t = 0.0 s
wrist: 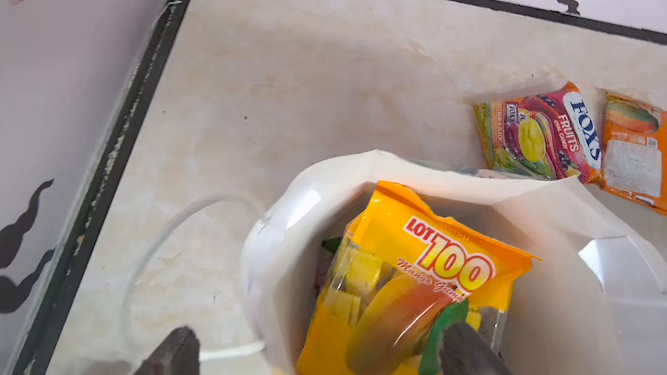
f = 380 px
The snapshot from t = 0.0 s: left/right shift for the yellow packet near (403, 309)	right: 2.5 in
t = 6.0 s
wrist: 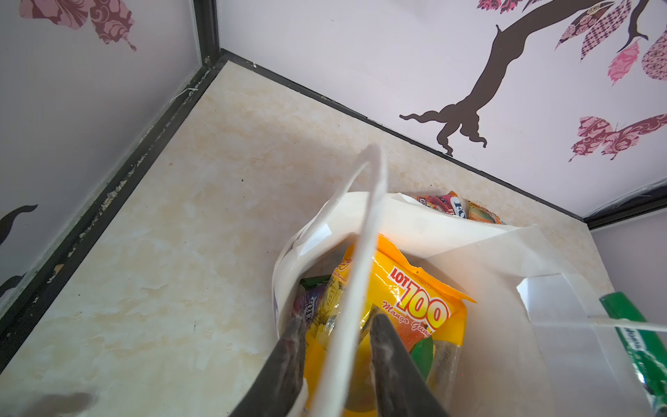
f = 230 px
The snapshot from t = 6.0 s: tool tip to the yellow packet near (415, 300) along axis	3.0 in
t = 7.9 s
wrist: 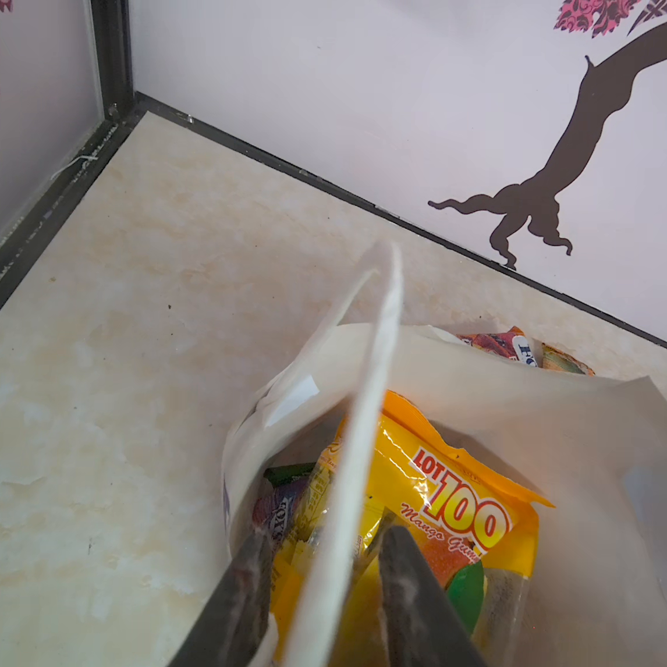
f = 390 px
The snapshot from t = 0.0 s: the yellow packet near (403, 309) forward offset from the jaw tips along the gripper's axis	4.8 in
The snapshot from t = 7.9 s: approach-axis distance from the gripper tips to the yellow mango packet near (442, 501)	3.1 in
